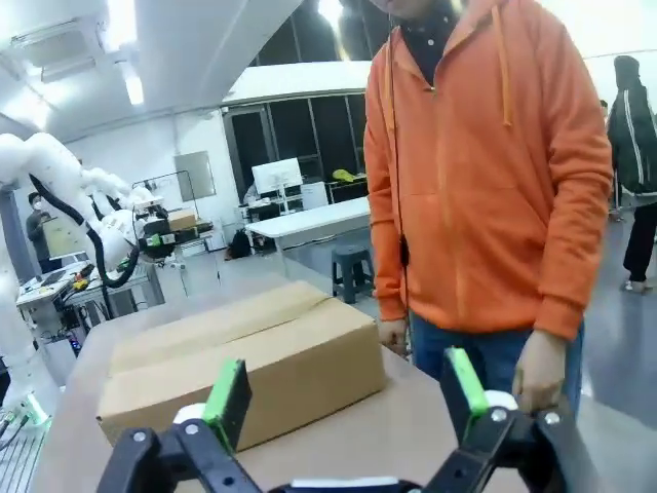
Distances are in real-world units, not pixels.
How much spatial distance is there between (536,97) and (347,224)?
4.824ft

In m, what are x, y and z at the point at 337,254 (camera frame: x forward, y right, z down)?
(2.889, 0.061, -0.008)

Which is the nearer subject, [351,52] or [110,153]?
[110,153]

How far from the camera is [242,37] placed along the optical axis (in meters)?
2.959

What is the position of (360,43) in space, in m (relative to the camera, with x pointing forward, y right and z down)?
(5.966, 0.569, -3.826)

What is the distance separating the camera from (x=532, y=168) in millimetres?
442

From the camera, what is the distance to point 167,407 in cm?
35.0

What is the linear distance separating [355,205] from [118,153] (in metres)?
4.146

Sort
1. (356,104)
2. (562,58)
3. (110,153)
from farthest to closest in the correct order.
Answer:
1. (356,104)
2. (110,153)
3. (562,58)

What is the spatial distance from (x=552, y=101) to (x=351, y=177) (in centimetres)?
639.9

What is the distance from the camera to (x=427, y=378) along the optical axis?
0.479 metres

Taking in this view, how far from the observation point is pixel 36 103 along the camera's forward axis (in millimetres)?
2473

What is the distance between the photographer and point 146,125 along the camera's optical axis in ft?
15.566

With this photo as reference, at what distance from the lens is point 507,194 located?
1.535 feet

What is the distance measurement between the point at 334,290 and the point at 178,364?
8.662 feet

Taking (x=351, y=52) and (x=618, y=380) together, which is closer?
(x=618, y=380)

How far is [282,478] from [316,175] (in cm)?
620.6

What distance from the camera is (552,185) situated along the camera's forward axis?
438 millimetres

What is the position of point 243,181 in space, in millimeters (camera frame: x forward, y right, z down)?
(5764, -1370, -1182)

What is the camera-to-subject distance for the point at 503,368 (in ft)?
1.873

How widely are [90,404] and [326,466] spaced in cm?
45.4

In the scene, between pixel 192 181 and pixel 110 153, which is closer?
pixel 110 153

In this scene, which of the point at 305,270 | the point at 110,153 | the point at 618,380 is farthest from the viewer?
the point at 110,153
